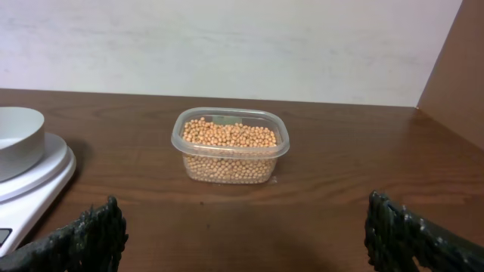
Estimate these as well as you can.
If the end effector travels 300 mm straight along where it's pointed, does it stop short of the bowl near <20, 119>? Answer yes or no.

no

Would you say the white scale near <31, 190> is left or right of the gripper?

Left!

Is the bowl near <20, 119> further left than the gripper is? Answer yes or no.

yes

